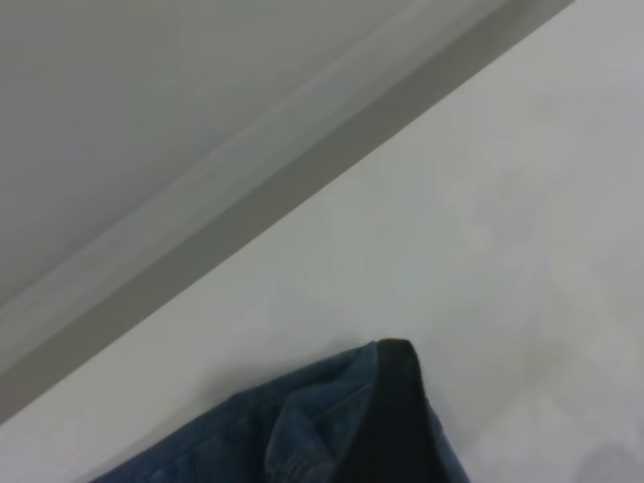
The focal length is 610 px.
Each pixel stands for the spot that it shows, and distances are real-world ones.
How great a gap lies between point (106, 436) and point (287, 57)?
293 millimetres

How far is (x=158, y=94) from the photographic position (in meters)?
0.37

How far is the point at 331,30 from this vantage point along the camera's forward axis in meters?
0.47

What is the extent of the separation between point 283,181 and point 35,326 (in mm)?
224

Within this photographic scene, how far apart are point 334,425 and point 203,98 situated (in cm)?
23.9

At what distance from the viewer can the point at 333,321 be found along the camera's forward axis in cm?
46.3

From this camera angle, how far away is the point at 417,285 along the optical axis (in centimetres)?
48.1

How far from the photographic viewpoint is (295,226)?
48.7 cm

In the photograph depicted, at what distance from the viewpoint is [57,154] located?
349mm

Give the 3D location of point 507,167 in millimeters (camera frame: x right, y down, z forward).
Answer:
(152, -69, 526)

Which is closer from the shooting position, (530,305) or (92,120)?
(92,120)

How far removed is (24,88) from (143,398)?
228mm

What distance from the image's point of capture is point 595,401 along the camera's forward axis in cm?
46.3

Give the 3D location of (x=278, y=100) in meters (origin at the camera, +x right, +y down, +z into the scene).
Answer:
(-0.038, -0.114, 0.473)

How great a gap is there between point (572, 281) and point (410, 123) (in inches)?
7.33

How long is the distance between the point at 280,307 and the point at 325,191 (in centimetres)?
10.5

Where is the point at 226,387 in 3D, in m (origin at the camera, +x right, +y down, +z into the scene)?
(-0.072, 0.100, 0.440)

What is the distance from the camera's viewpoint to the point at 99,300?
1.584 feet

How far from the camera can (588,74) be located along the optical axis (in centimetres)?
56.7

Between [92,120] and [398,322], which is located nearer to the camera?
[92,120]
